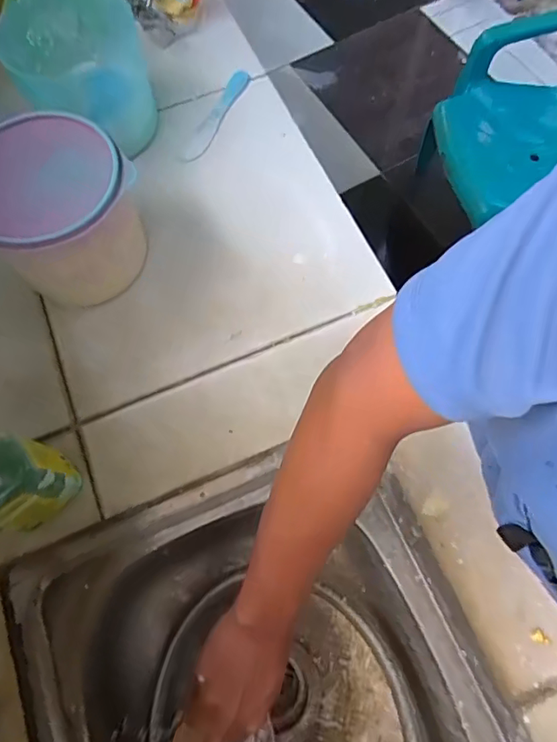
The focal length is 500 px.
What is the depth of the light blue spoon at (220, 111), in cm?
70.7
